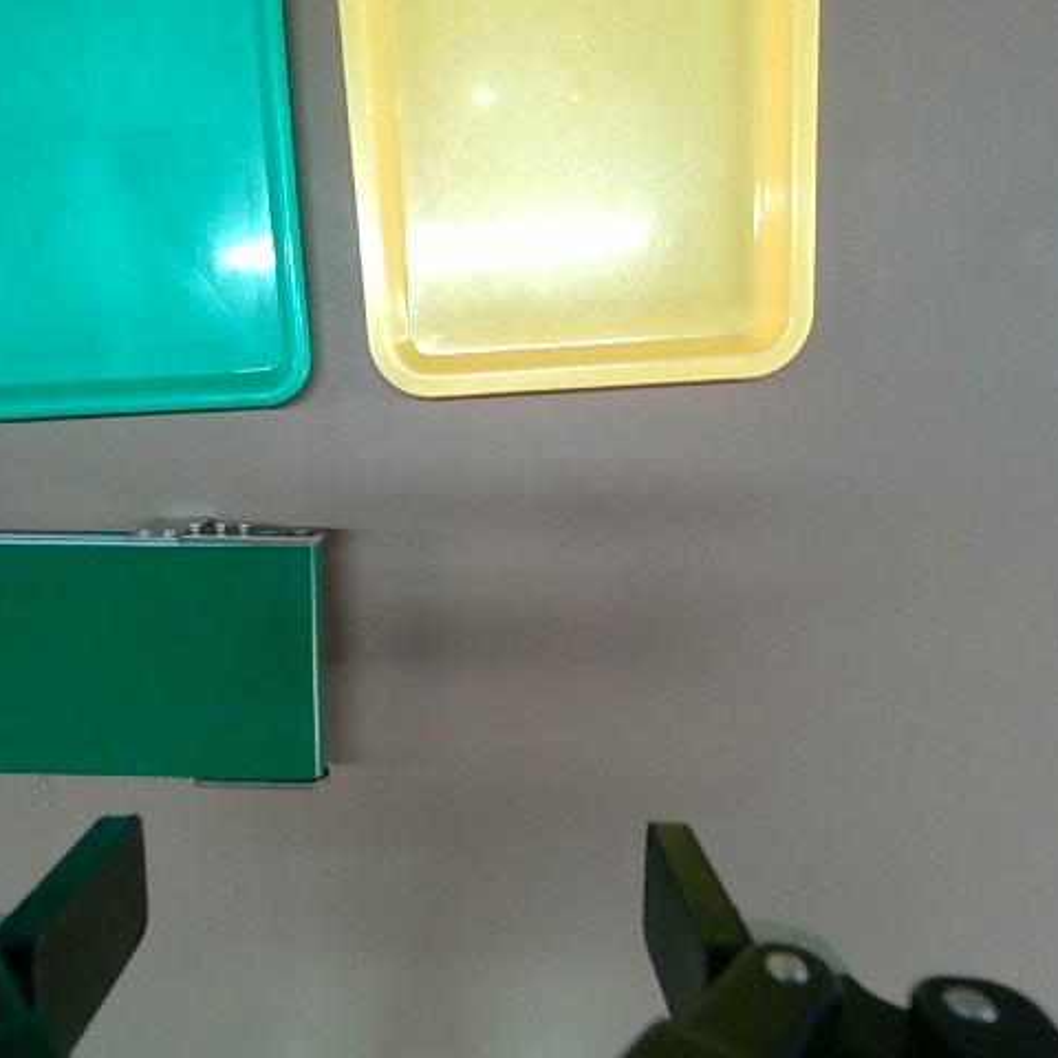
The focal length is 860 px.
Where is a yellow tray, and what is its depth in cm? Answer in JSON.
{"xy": [589, 170], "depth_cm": 51.3}
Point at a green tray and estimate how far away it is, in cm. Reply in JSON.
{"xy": [84, 155], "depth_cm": 51.8}
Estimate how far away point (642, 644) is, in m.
0.572
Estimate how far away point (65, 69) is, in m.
0.508
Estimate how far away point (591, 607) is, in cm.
56.8
